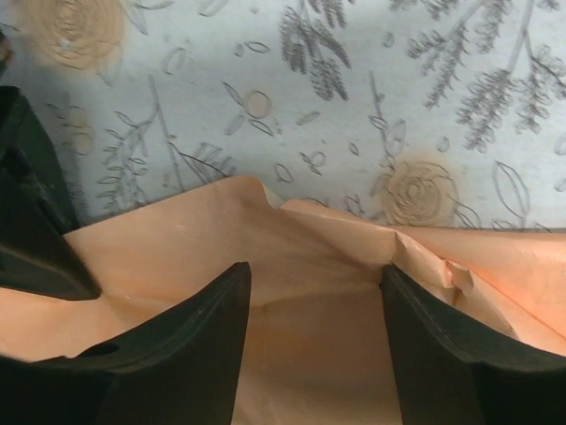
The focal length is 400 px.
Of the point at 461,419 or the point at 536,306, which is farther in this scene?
the point at 536,306

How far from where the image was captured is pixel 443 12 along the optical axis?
4.60 inches

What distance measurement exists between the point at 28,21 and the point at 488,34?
162 millimetres

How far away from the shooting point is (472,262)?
0.13 m

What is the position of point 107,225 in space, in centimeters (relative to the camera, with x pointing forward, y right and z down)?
(16.8, -6.9, 0.5)

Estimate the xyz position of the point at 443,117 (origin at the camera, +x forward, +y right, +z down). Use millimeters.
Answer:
(126, 52, -31)

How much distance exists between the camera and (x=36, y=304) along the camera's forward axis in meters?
0.19

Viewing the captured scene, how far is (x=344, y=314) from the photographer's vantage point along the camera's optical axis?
0.15 m

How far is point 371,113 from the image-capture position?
0.13m

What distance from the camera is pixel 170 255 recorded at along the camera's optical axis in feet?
0.54

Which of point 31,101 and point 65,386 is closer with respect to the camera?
point 65,386

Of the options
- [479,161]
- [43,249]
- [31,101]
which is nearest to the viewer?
[479,161]

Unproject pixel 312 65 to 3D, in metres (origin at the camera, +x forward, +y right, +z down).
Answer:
(0.133, 0.010, -0.049)

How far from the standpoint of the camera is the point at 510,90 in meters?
0.12

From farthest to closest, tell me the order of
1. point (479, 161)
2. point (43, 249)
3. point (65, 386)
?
point (43, 249)
point (479, 161)
point (65, 386)

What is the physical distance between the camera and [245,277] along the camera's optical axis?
13.9cm

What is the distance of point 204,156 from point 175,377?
0.10 m

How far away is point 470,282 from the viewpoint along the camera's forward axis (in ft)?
0.43

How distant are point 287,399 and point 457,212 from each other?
0.10m

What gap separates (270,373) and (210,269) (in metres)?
0.05

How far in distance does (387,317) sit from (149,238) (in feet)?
0.32

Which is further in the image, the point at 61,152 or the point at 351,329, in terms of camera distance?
the point at 61,152

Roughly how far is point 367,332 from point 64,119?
0.15 meters
